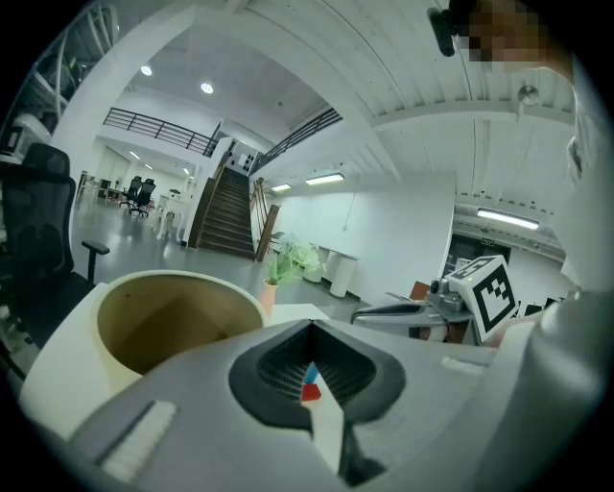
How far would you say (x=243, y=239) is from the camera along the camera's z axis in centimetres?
310.8

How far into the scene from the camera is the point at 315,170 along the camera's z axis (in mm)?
3253

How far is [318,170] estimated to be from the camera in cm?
323.1

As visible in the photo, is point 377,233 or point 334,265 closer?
point 377,233

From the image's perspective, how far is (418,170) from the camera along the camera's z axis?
200.4cm

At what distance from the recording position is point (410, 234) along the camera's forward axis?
2.048 m

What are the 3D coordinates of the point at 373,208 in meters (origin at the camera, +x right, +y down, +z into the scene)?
(1.242, -0.764, 2.590)

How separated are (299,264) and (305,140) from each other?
3088mm

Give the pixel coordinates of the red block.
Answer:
(312, 392)

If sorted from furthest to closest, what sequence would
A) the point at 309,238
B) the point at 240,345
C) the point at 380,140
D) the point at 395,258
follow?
1. the point at 309,238
2. the point at 395,258
3. the point at 380,140
4. the point at 240,345

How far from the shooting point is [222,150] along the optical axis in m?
2.383

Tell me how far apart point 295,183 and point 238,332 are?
4.420 metres

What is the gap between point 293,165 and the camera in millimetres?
3148

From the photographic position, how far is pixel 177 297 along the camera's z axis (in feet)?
0.523

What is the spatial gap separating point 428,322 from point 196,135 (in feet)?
22.348

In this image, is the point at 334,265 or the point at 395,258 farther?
the point at 334,265

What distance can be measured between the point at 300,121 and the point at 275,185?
2.527 meters

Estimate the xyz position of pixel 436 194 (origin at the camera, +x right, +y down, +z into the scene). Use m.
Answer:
(2.058, -0.863, 1.821)
